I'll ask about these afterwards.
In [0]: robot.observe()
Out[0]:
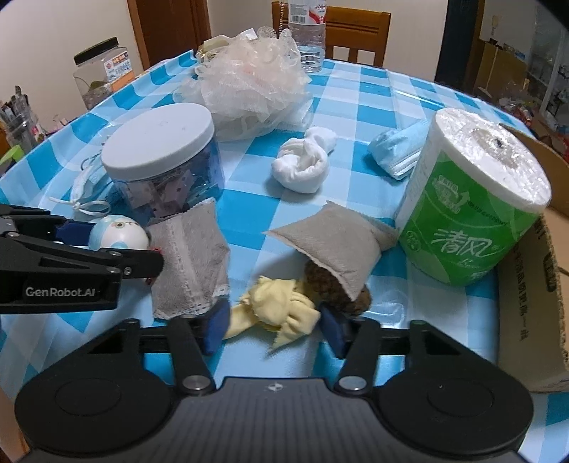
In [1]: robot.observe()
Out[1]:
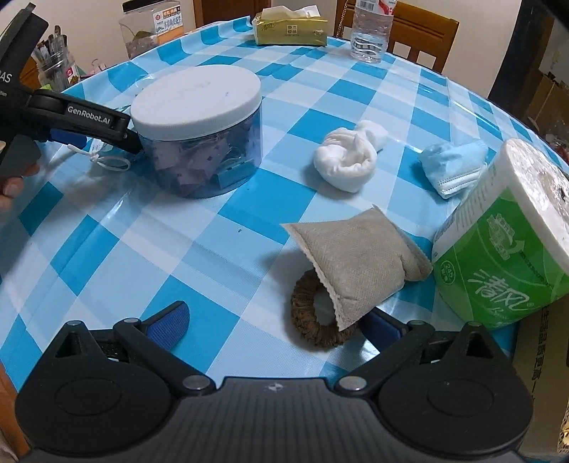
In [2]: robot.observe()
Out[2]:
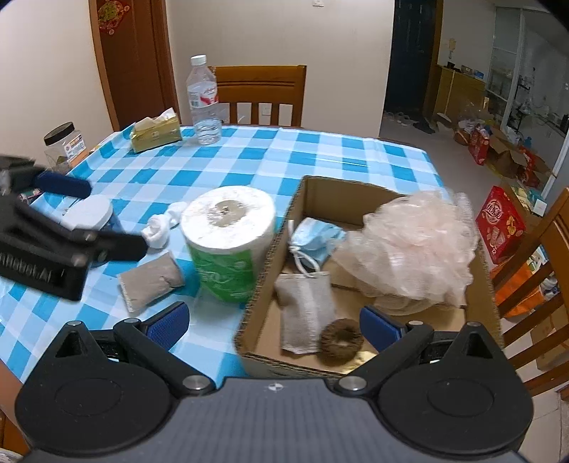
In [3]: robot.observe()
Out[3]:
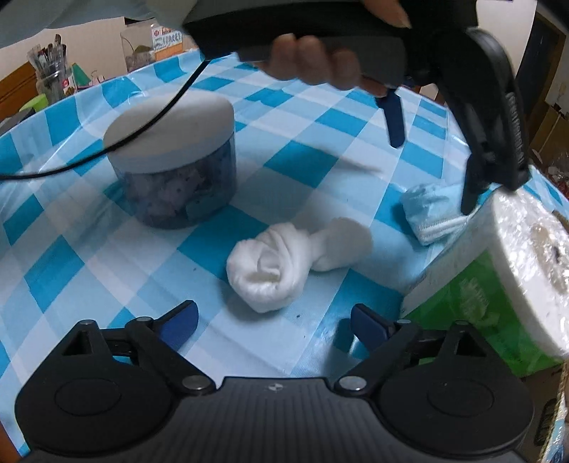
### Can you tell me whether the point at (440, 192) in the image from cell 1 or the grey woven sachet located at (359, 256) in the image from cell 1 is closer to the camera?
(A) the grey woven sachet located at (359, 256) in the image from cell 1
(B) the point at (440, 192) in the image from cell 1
(A)

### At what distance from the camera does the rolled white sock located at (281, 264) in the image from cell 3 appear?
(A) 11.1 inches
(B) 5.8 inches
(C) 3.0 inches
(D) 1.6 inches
(B)

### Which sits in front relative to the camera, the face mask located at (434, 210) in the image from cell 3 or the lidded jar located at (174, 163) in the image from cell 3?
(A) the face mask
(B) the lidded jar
(B)

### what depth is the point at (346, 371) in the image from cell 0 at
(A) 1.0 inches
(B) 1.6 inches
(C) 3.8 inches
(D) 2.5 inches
(D)

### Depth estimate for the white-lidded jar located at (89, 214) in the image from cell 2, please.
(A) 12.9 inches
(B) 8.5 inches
(A)

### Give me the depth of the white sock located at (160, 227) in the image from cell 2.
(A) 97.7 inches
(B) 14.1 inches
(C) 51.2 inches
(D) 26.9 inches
(B)

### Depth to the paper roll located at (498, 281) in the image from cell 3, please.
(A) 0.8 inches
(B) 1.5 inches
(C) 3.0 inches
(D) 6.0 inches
(C)

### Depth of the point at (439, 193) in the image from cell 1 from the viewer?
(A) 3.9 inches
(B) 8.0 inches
(B)

